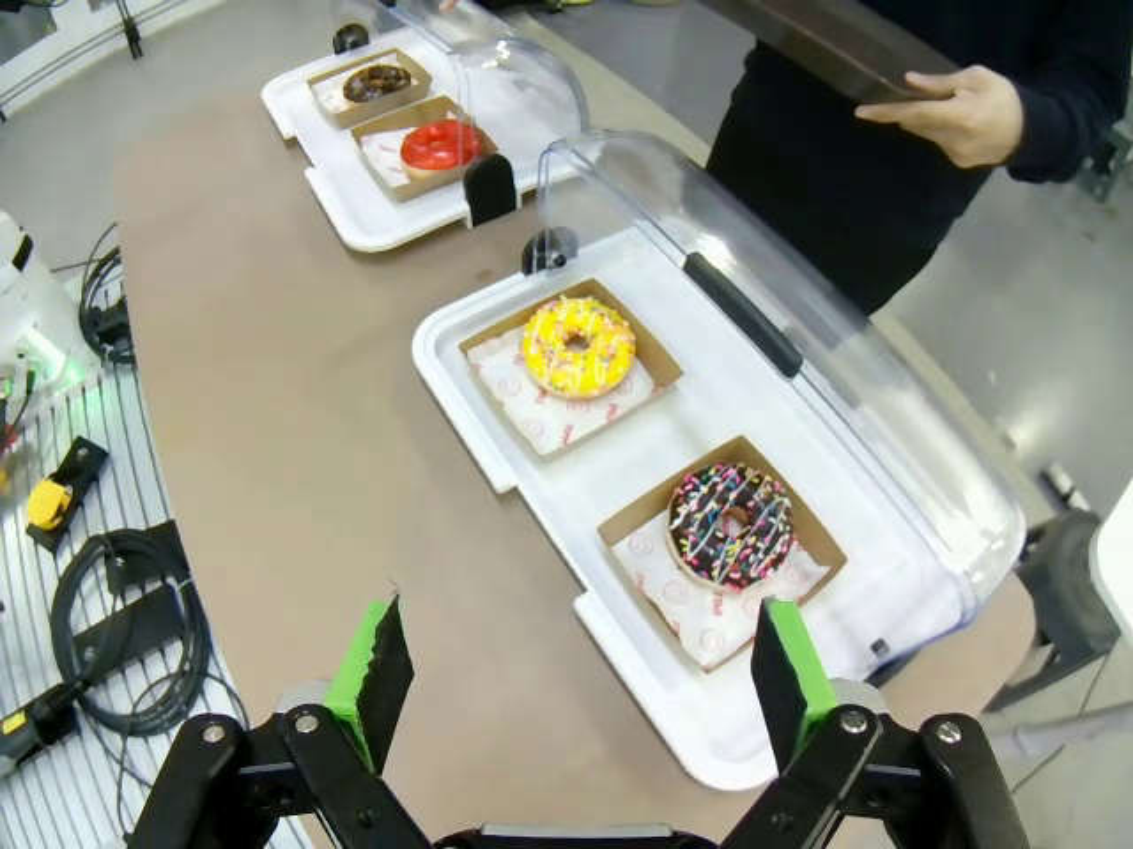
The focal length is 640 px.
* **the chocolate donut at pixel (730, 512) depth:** 449 mm.
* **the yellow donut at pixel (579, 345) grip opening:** 92 mm.
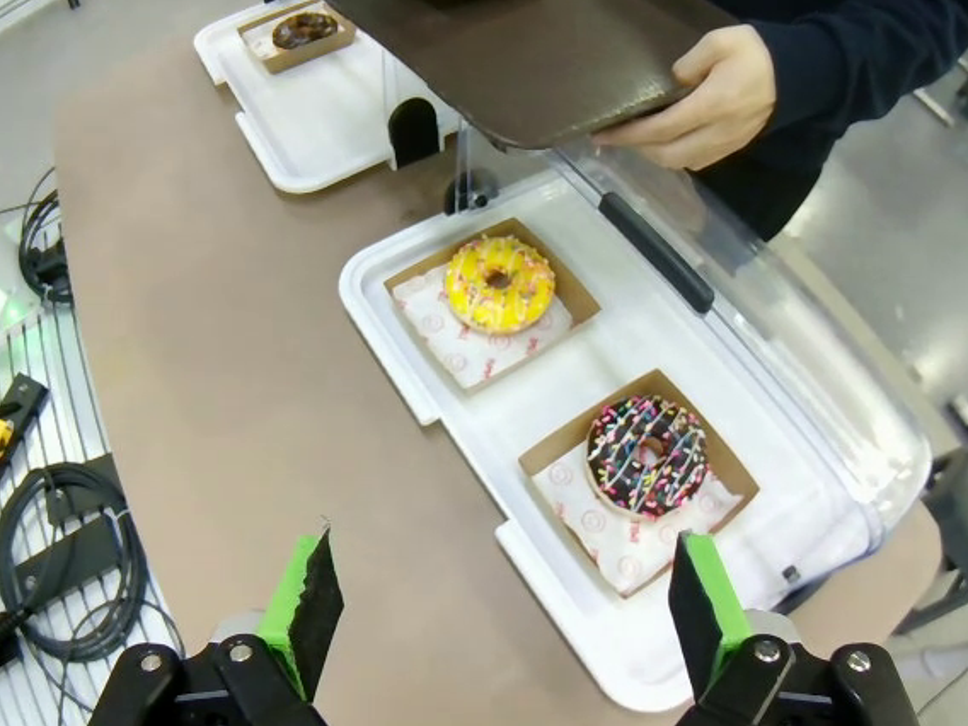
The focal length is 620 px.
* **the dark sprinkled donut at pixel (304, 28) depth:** 732 mm.
